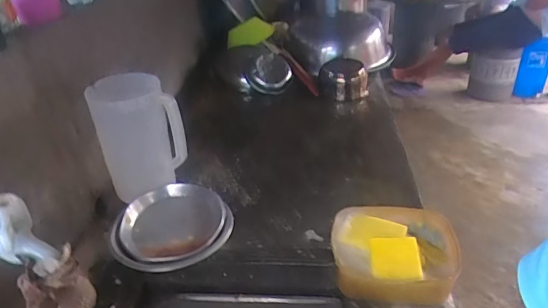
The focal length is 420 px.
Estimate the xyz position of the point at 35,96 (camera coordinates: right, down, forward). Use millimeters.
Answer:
(-411, -99, 729)

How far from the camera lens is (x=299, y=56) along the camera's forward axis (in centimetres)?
159.6

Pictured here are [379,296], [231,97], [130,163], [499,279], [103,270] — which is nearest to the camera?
[379,296]

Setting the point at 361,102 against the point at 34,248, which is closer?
the point at 34,248

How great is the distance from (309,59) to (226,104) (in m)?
0.407

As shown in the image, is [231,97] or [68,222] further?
[231,97]

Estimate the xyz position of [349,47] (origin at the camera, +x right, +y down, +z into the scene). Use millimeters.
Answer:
(279, -396, 1571)

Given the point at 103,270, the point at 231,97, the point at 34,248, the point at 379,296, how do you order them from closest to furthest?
the point at 34,248
the point at 379,296
the point at 103,270
the point at 231,97

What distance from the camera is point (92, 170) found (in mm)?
897

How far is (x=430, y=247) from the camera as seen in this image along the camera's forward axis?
2.336 ft

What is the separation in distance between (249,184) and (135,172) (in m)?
0.252

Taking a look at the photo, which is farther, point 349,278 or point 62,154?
point 62,154

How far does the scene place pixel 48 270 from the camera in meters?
0.355

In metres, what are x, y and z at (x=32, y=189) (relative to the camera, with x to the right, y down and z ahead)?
(-0.409, 0.060, 0.718)

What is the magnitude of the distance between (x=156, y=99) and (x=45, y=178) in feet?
0.805

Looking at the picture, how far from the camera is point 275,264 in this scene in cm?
78.5

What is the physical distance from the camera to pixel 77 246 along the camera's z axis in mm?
813

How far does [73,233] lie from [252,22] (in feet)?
3.979

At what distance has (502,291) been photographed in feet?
5.378

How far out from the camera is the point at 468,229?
1.792 metres

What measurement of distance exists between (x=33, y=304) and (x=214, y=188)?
65.7 centimetres

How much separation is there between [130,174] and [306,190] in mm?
396

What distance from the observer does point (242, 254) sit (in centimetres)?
80.6
